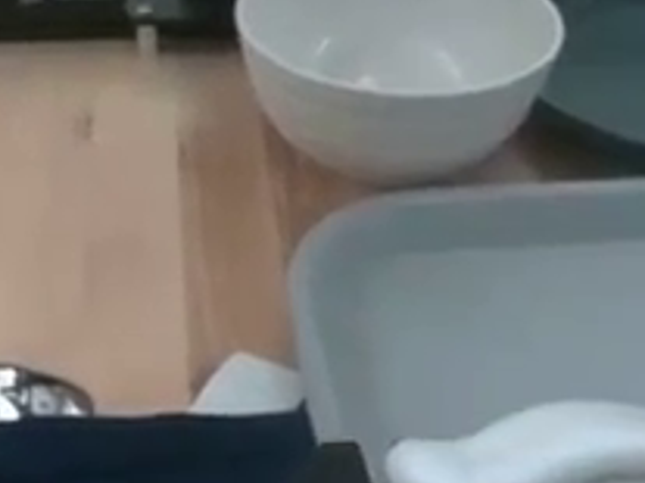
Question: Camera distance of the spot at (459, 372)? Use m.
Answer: About 0.402 metres

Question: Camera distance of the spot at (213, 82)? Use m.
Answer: About 0.568 metres

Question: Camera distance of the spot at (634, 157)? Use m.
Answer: About 0.492 metres

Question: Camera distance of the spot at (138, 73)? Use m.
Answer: About 0.573 metres

